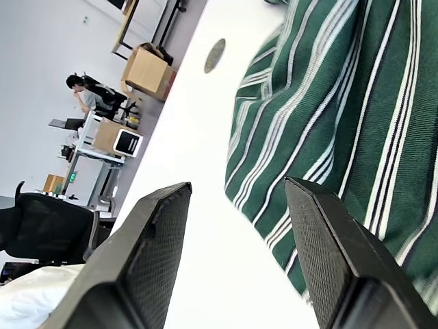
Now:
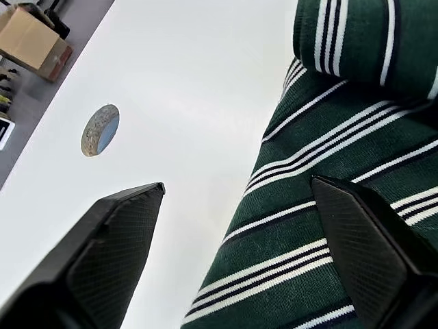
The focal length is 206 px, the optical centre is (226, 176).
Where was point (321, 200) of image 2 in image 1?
on the gripper
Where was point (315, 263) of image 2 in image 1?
moved
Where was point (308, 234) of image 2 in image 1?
moved
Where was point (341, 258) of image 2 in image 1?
on the gripper
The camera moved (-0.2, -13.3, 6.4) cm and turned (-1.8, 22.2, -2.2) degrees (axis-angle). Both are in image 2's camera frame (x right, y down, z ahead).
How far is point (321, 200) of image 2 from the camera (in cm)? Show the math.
In image 1: it moves with the camera, so can't triangulate
Depth ~ 8.5 cm
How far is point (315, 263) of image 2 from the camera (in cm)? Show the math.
In image 1: it moved, so can't triangulate
Depth ~ 8.9 cm
